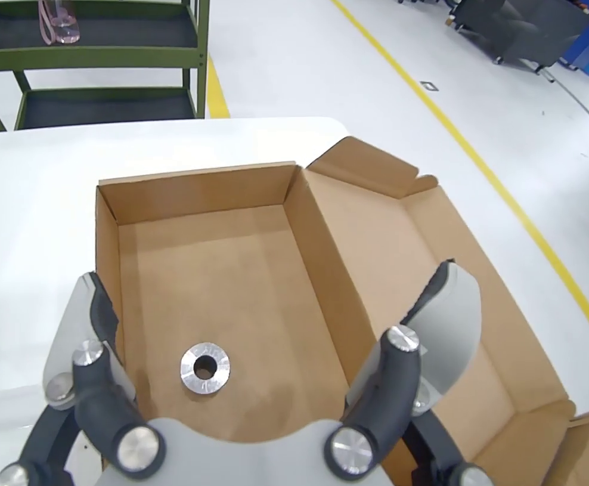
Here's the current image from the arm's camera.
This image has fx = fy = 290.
distance from the dark green metal shelf cart at (x=83, y=52) to the pink bottle at (x=55, y=2) is roughly 203 millimetres
For the pink bottle at (x=55, y=2) versus pixel (x=126, y=258), the deeper object is the pink bottle at (x=55, y=2).
The 3D distance between pixel (x=384, y=232) and pixel (x=203, y=164) comes to 249 millimetres.
The Euclidean distance from pixel (x=78, y=271) to pixel (x=126, y=258) measures 50 millimetres.
